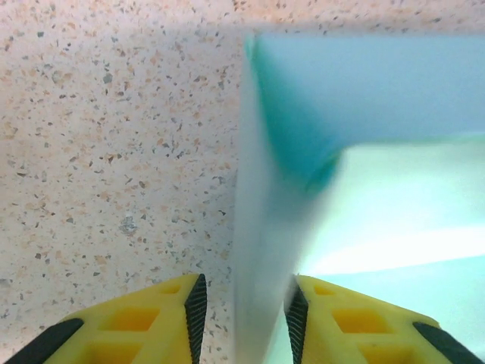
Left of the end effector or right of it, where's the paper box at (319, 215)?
right
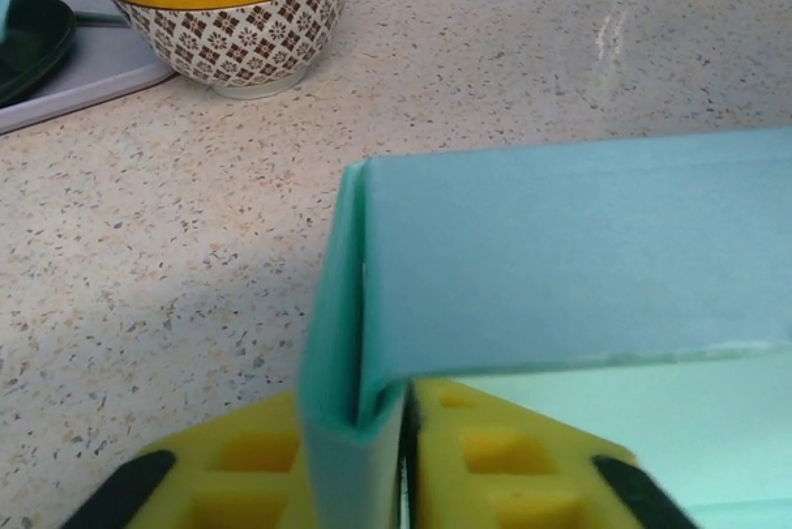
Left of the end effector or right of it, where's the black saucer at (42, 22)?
left
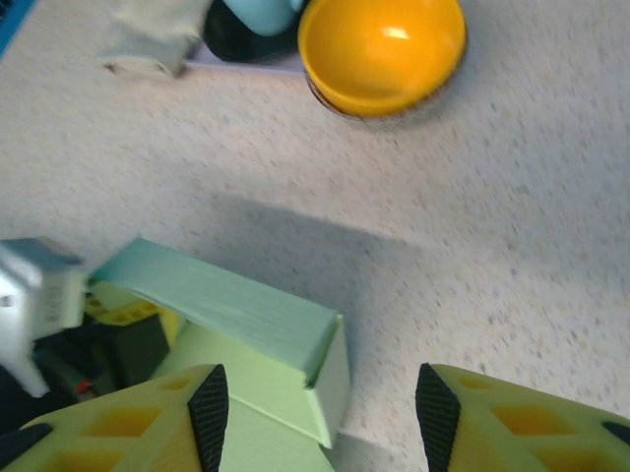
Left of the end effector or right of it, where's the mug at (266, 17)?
left
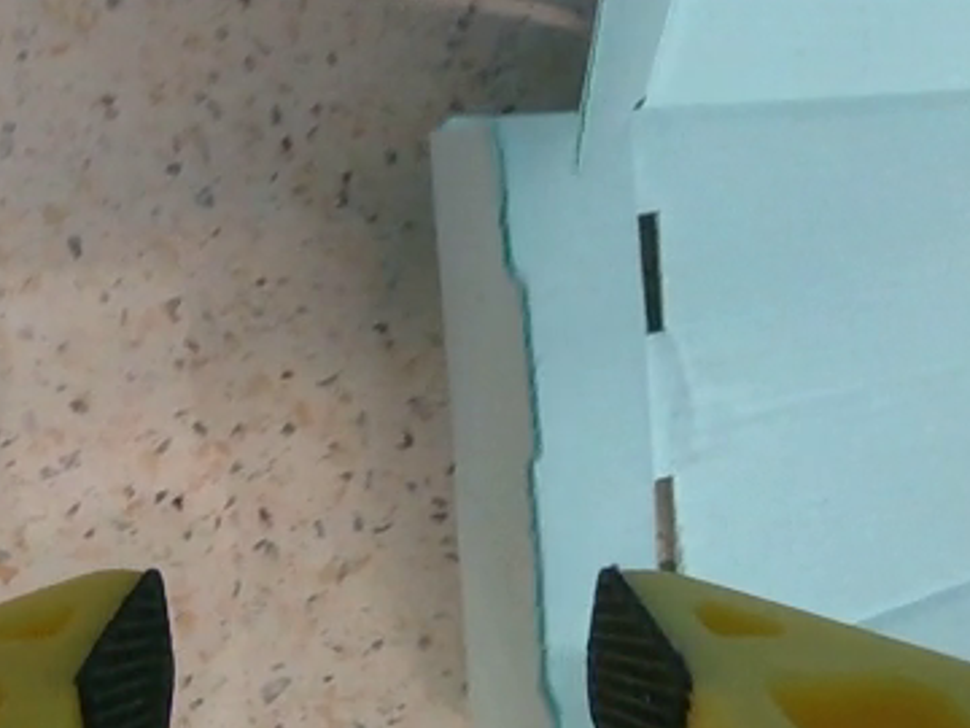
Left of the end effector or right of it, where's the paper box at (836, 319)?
right
